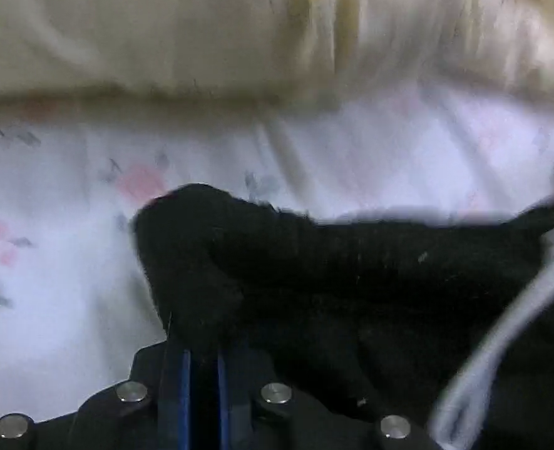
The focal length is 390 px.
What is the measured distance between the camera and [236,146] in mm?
174

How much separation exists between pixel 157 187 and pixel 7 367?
0.10 meters

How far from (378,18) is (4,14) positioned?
15.7 centimetres

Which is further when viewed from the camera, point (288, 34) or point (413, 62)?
point (413, 62)

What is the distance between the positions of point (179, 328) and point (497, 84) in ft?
1.00

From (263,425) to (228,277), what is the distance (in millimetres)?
53

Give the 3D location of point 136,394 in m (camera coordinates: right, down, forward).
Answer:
(-0.030, 0.038, 0.076)

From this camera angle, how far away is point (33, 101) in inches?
6.04

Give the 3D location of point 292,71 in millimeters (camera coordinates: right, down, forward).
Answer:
(9, -71, 170)

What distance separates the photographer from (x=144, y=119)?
0.17 metres

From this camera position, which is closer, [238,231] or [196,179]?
[238,231]

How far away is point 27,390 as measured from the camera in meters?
0.11

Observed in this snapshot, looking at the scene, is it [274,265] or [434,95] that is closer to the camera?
[274,265]

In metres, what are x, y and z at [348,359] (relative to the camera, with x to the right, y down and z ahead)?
(0.024, 0.042, 0.116)

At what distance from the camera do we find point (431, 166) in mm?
208

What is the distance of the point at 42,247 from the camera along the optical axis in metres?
0.13

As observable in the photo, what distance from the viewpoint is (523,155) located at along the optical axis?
24.2cm

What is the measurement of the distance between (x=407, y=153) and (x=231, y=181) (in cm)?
10.4

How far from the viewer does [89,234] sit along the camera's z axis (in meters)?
0.14

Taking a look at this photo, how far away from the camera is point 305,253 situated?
12.3cm

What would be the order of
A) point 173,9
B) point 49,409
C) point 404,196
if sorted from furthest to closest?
point 404,196
point 173,9
point 49,409

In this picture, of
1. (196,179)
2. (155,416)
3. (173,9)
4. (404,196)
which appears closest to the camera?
(155,416)

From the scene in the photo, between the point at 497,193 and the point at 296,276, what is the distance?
0.17m
